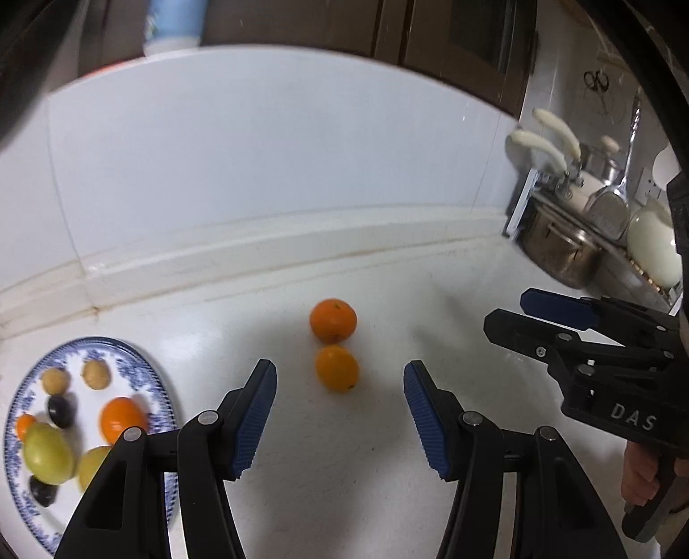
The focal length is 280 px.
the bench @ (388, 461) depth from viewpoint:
0.16 m
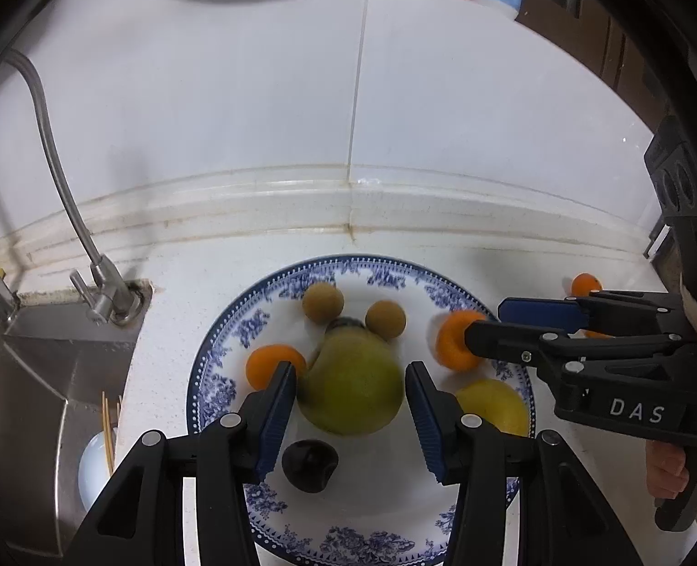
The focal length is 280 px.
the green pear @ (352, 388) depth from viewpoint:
0.10 m
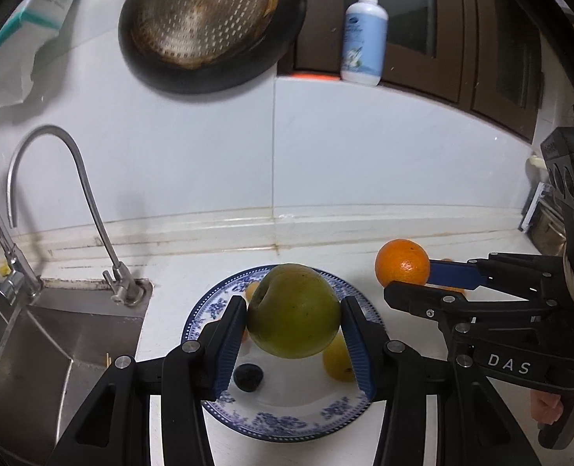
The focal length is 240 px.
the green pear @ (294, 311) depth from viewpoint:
0.10 m
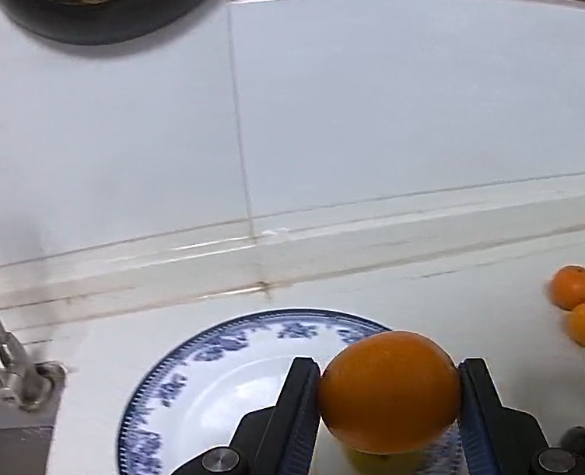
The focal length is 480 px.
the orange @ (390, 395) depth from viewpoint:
0.10 m
